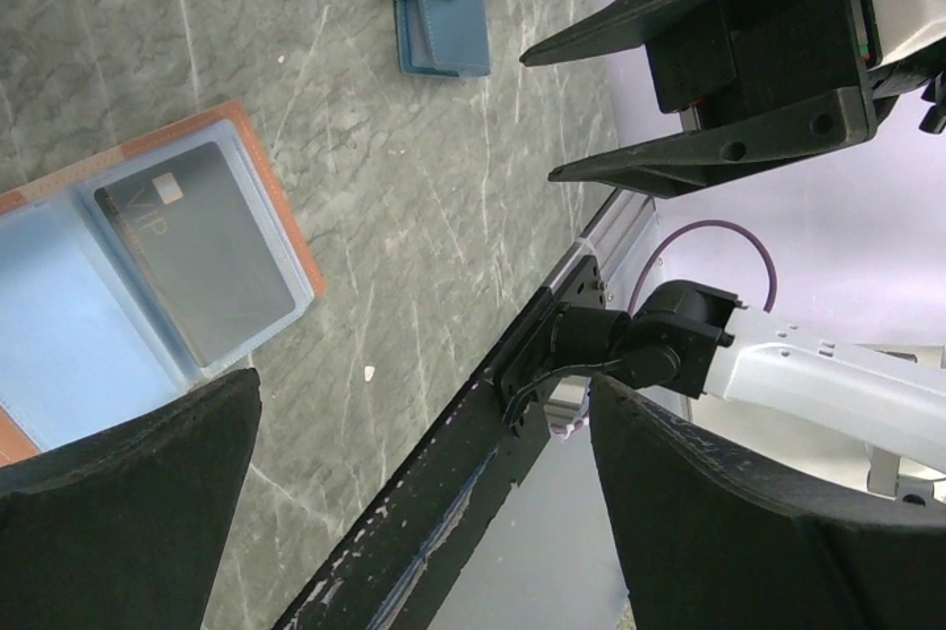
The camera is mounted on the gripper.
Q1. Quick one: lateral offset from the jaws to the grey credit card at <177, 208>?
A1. Left: 10.6 cm

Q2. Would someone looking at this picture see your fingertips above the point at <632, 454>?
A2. Yep

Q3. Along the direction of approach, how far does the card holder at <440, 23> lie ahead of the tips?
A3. 27.4 cm

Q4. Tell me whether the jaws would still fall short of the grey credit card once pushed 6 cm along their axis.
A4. Yep

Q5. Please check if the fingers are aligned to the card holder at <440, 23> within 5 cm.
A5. Yep

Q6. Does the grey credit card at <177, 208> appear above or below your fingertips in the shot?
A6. Above

